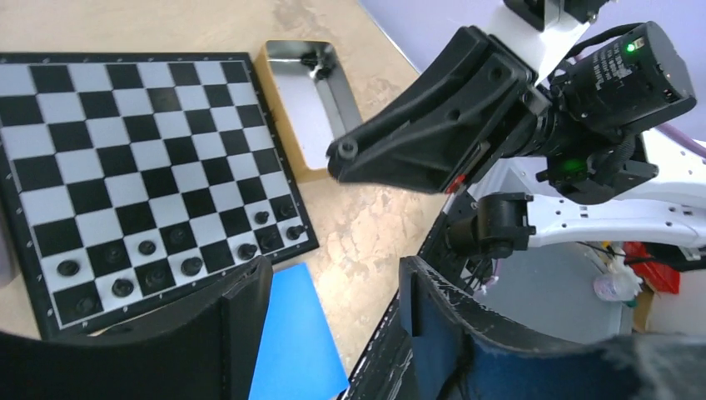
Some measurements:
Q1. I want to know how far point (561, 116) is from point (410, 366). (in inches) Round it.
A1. 15 in

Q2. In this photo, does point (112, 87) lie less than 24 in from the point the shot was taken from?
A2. yes

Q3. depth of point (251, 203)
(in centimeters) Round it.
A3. 43 cm

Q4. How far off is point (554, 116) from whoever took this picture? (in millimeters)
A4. 265 mm

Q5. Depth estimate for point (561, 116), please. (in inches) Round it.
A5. 11 in

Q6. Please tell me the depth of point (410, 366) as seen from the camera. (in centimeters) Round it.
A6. 49 cm

